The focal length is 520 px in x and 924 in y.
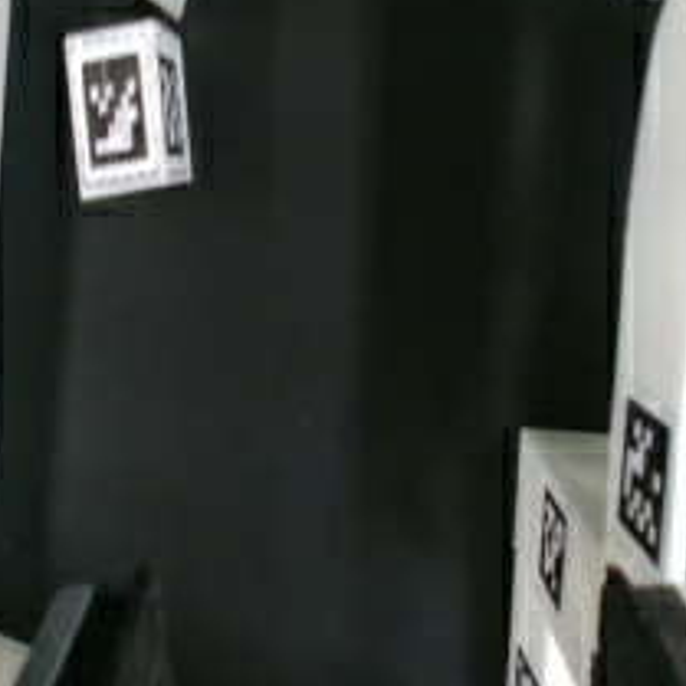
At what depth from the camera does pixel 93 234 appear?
0.698 feet

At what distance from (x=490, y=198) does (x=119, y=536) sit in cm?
17.7

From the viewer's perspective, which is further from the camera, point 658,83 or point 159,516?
point 159,516

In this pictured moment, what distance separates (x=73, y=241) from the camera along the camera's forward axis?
0.213 metres

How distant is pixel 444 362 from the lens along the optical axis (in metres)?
0.218

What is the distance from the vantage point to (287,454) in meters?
0.223

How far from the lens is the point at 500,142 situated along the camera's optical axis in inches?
8.16

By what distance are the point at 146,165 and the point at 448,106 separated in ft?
0.375

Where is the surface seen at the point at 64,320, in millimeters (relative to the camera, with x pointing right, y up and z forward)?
(-115, 5, 217)

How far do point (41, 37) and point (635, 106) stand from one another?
23.4 centimetres

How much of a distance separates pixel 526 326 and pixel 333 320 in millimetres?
81

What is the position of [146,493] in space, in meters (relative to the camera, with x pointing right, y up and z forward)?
(-0.085, -0.037, 0.225)

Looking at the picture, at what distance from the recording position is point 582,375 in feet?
0.714

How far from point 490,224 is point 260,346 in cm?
9.9

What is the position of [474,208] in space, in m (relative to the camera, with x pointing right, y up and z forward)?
(0.053, 0.031, 0.210)

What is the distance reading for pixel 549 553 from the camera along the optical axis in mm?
190

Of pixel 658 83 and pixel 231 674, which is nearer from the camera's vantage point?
pixel 658 83

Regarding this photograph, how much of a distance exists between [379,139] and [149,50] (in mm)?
86

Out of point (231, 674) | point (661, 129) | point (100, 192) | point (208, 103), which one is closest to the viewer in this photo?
point (661, 129)

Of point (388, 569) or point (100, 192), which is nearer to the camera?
point (100, 192)

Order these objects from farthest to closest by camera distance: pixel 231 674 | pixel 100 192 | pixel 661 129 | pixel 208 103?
pixel 231 674, pixel 208 103, pixel 100 192, pixel 661 129

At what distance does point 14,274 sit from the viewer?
0.215 m

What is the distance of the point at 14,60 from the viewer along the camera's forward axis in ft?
0.674
